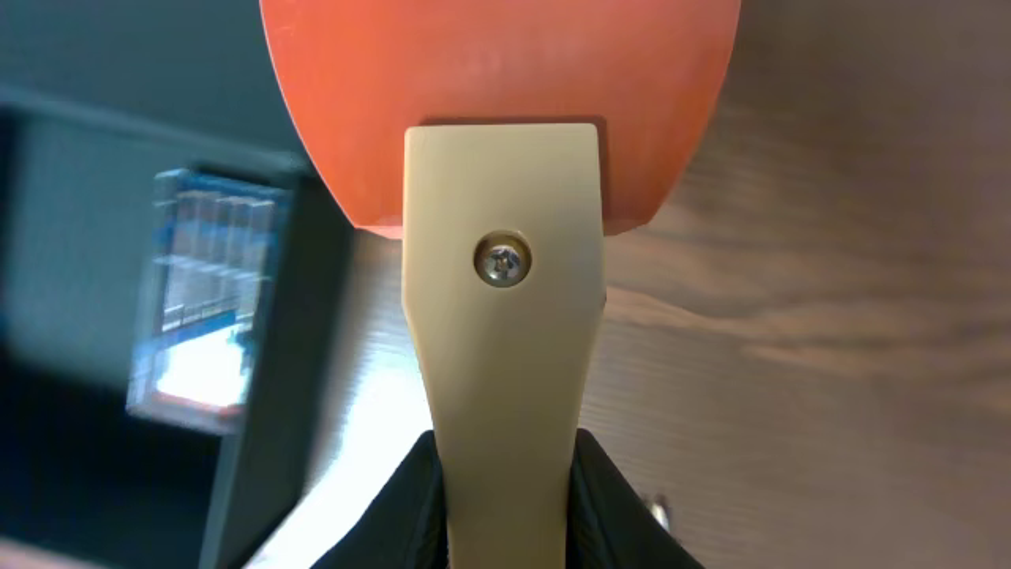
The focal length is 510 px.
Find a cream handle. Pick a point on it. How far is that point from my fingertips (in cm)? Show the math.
Where the fingertips would meet: pixel (499, 470), depth ≈ 9.5 cm
Cream handle: pixel (503, 179), depth ≈ 7.7 cm
Forward = object depth - fingertip depth = 7.7 - 9.5 = -1.8 cm
Right of the fingertips ≈ 0.1 cm
Down from the fingertips ≈ -5.0 cm
Straight-line distance = √(forward² + right² + down²) = √((-1.8)² + 0.1² + (-5.0)²) = 5.3 cm
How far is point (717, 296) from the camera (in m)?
0.263
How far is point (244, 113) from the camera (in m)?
0.196
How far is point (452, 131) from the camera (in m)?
0.078
